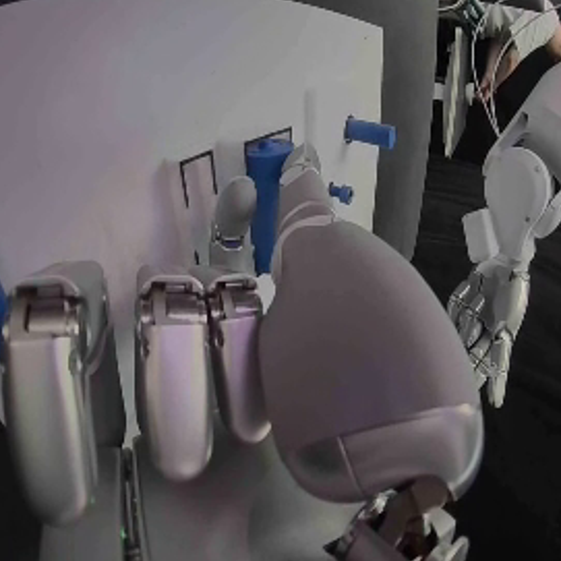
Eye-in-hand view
Prompt: Checking: how far is pixel 205,247 from my camera right now?
Response: approximately 15.2cm

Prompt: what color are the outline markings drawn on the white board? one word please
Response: black

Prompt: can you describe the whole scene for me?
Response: a grey robotic hand with chunky fingers is holding a blue cylindrical piece in front of a white board with dark outlines and other blue parts on it. off to the right there's another robot hand hanging down over a dark background. a person's arm and some cables are partly visible in the top right corner.

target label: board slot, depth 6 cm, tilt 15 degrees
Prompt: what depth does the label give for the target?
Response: the label gives a depth of 6 cm.

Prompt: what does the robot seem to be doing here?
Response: gripping a blue part at a board

Prompt: Depth difference? pixel 185,52 vs. pixel 81,63.
Response: approximately 3.2cm

Prompt: From the camera, how far is pixel 191,160?
Response: approximately 11.8cm

